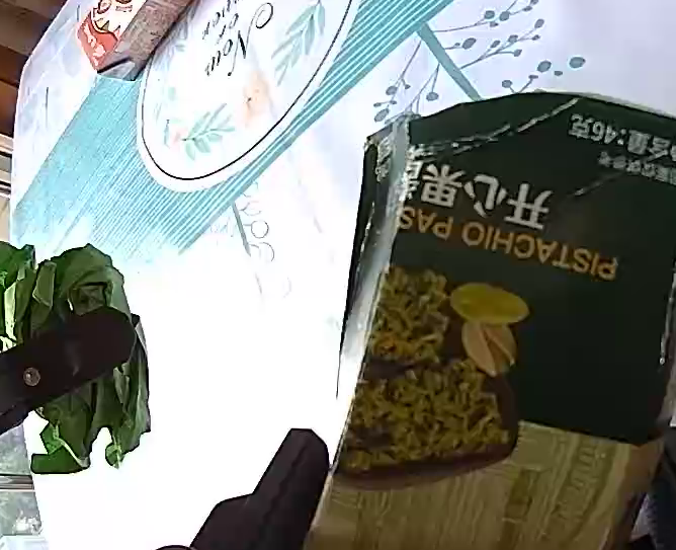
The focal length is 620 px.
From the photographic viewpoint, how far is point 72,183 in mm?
471

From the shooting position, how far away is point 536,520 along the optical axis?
86mm

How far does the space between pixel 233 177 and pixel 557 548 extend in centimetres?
26.7

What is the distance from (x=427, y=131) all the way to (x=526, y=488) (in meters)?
0.06

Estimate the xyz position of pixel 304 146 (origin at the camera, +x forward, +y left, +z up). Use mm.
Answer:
(289, 17, 59)

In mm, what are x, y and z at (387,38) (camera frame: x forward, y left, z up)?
(268, -19, 106)

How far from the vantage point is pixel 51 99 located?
563 millimetres

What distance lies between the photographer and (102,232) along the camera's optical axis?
41.5cm

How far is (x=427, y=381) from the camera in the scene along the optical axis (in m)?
0.09

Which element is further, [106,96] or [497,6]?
[106,96]

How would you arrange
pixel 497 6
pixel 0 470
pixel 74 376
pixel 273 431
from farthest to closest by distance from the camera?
pixel 0 470, pixel 273 431, pixel 497 6, pixel 74 376

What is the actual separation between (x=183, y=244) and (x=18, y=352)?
0.17 m

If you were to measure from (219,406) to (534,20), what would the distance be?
0.733 ft

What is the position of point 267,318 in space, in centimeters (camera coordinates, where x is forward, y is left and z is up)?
(28.4, 3.2, -2.0)

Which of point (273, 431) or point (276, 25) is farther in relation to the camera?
point (276, 25)

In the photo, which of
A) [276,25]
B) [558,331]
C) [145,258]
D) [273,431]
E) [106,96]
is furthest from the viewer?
[106,96]

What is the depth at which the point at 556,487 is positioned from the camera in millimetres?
86

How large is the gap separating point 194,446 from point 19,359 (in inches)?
5.60

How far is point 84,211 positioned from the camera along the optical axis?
444mm

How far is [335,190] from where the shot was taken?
0.27 m

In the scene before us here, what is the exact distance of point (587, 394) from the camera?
0.09 m
